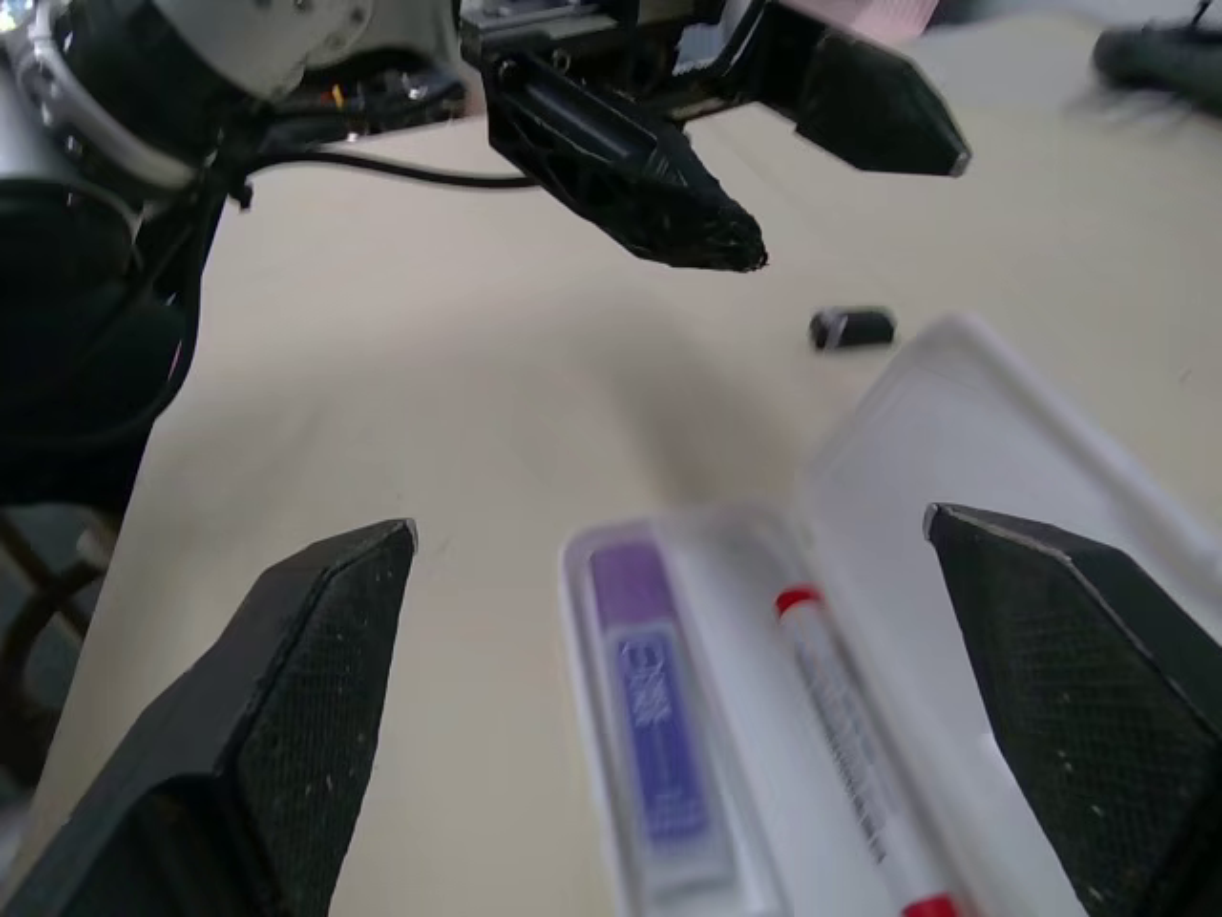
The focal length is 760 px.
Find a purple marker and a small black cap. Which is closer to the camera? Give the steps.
Purple marker: pixel (652, 717), depth: about 23.0 cm
Small black cap: pixel (852, 327), depth: about 35.6 cm
Depths: 23.0 < 35.6
Closer to the camera: purple marker
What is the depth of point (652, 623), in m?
0.26
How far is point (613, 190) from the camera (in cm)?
15.7
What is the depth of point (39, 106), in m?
0.21
